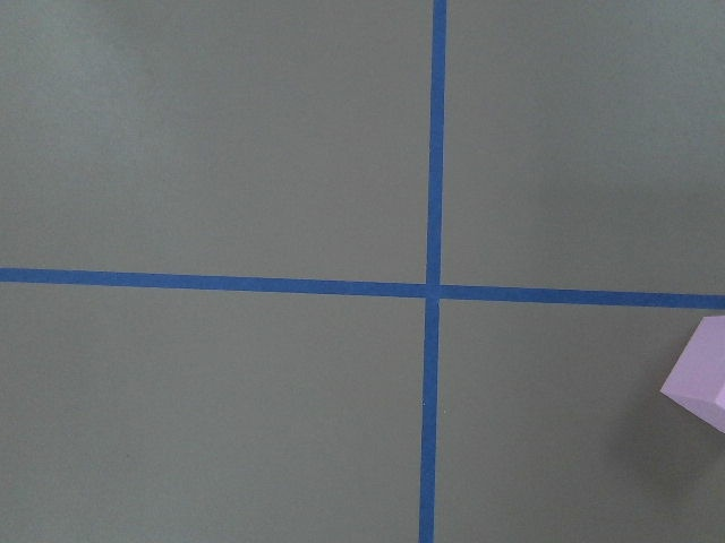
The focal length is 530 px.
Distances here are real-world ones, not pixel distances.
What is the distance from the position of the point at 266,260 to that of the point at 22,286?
179mm

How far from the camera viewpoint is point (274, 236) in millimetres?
381

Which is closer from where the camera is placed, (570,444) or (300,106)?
(570,444)

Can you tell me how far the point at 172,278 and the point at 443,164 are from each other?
0.698ft

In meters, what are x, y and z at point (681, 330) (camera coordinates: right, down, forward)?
(0.224, 0.040, 0.368)

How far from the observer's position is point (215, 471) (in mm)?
366

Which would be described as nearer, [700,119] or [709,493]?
[709,493]

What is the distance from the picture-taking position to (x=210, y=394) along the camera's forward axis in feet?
1.22

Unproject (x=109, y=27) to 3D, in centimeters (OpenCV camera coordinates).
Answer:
(-19.3, -18.8, 39.9)

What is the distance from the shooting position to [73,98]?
0.39 metres

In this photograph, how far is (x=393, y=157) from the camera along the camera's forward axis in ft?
1.26

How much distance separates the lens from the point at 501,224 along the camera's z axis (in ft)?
1.24

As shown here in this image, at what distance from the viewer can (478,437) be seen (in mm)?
364

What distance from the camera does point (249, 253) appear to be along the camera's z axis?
380 millimetres

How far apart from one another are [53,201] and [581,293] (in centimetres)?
38.9

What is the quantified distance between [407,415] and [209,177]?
0.22 metres

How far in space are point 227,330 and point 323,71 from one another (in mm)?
204

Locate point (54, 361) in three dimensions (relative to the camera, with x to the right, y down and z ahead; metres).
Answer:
(-0.220, 0.063, 0.376)

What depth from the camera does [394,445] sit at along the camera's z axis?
365 millimetres

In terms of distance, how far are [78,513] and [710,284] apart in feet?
1.55
